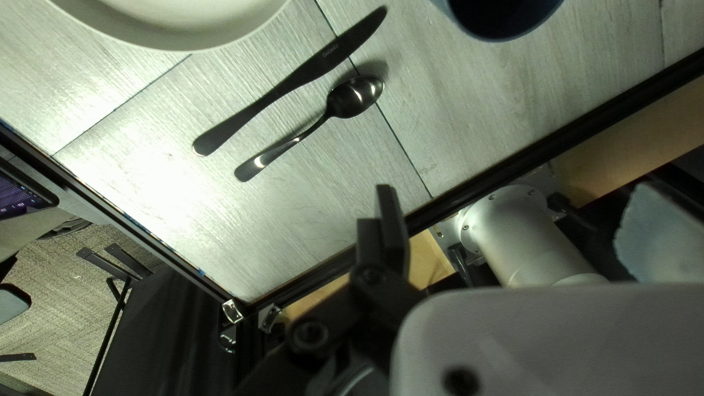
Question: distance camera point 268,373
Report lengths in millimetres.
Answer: Point 268,373 sits about 91 millimetres away.

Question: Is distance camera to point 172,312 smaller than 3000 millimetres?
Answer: Yes.

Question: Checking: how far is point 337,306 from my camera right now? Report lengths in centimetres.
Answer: Approximately 10.5 centimetres.

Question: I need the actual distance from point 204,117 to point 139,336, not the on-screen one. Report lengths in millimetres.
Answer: I'd say 1280 millimetres.

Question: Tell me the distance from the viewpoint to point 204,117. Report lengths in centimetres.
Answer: I'd say 40.6 centimetres.

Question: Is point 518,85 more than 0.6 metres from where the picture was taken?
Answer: No.

